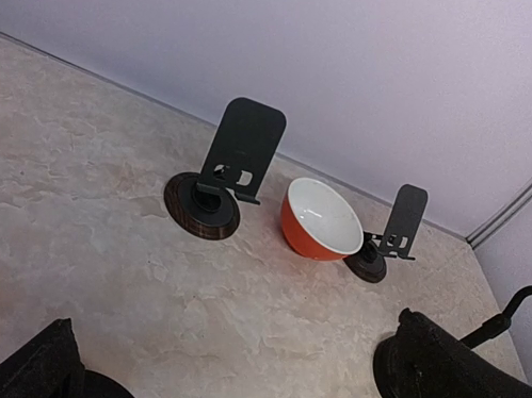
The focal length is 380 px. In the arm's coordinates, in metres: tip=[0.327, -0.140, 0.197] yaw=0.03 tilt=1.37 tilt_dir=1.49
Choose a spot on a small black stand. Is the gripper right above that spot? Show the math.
Small black stand: at (199, 202)
Where the gripper would land: below the picture
Error right in the picture ~ 0.062 m
Error up in the picture ~ 0.239 m
Picture right, in the arm's axes = (cos(yaw), sin(yaw)) = (cos(0.03), sin(0.03)) = (1.000, 0.030)
Picture up, in the arm's axes = (-sin(yaw), cos(yaw)) = (-0.030, 1.000)
Move = error right * picture right + error up * picture up = 0.062 * (1.000, 0.030) + 0.239 * (-0.030, 1.000) = (0.055, 0.241) m
Target = tip + move = (0.327, -0.140) + (0.055, 0.241) = (0.382, 0.101) m
Length of the move = sqrt(0.055**2 + 0.241**2) = 0.247 m
Lined up (within 0.02 m)? 0.247 >= 0.02, so no
